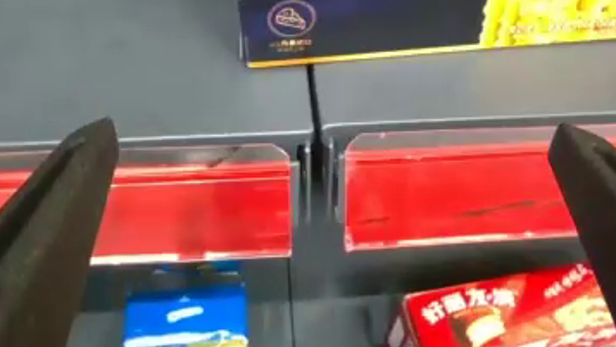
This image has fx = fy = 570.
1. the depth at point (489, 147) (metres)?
Roughly 0.200 m.
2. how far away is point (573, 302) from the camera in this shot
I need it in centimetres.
Roughly 47.4 cm.
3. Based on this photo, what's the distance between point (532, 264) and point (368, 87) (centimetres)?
Roughly 40.0 cm.
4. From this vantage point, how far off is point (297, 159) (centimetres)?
Roughly 20.5 cm.
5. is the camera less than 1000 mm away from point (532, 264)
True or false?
True.
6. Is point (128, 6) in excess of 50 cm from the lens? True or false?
False.
